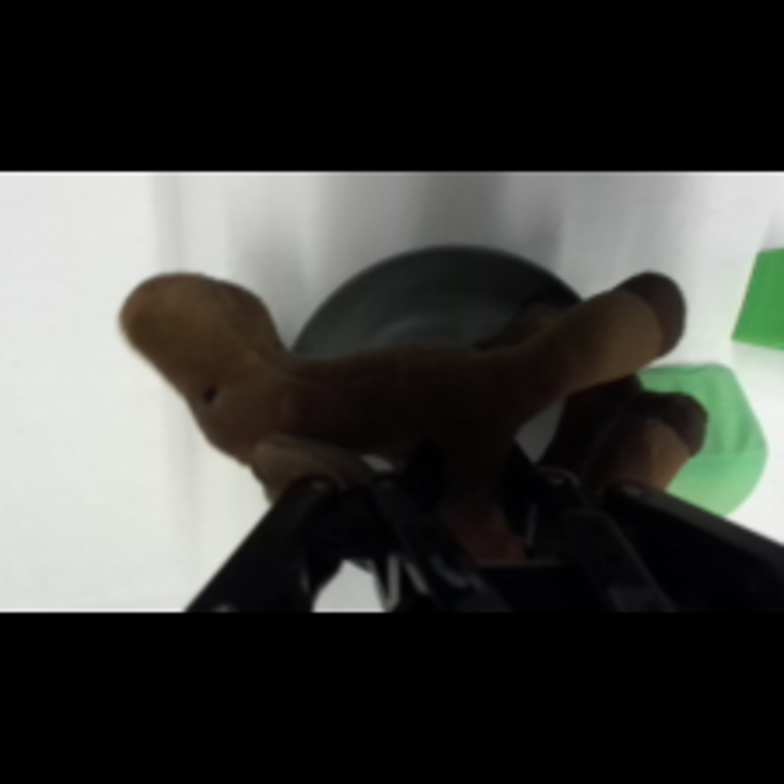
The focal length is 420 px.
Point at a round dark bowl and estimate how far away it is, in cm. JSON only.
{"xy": [435, 295], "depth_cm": 22.8}
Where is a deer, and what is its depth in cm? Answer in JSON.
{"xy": [393, 390], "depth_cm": 13.2}
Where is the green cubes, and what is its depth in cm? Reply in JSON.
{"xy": [733, 432], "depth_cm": 23.7}
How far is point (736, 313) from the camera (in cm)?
26.6
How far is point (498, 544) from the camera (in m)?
0.140
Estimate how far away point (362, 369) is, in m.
0.134
